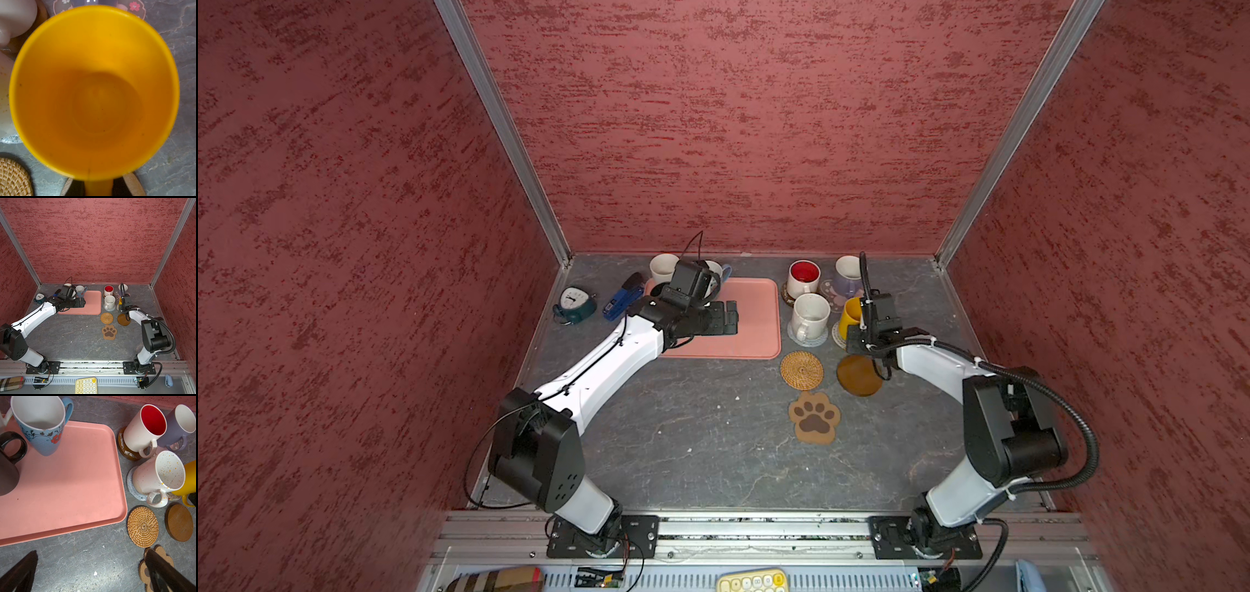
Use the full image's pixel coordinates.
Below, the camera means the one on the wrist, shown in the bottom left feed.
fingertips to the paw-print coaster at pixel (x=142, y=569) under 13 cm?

Nope

